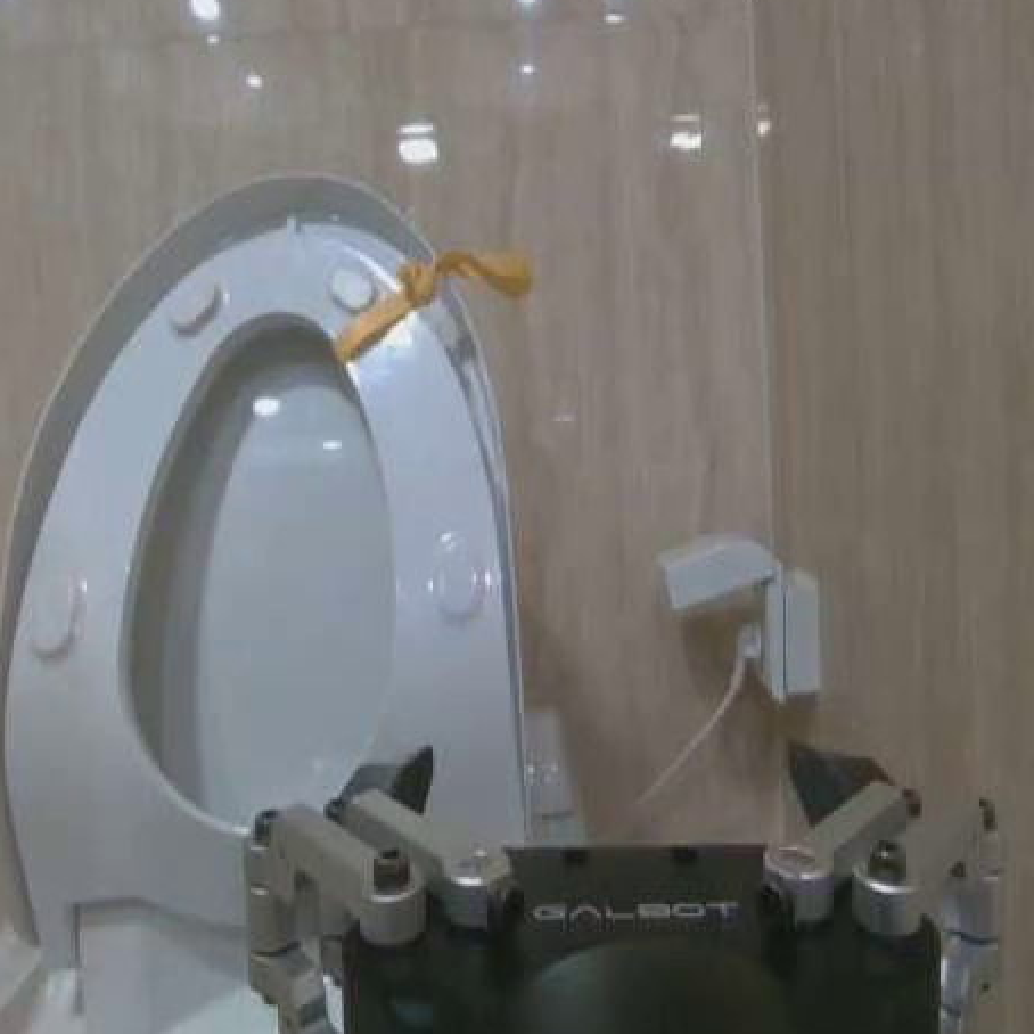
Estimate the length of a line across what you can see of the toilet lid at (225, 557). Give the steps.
True size: about 37.8 cm
Edges: (8, 574), (505, 537)
Size in the image = sqrt((505 - 8)^2 + (574 - 537)^2) = 498 px
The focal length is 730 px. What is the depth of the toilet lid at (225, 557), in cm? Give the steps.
Depth = focal length * true size / size in the image = 730 * 37.8 / 498 = 55.4 cm
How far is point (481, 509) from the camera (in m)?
0.54
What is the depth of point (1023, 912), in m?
0.43
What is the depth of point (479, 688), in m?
0.51
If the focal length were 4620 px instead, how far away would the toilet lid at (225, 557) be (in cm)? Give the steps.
Depth = focal length * true size / size in the image = 4620 * 37.8 / 498 = 350.7 cm
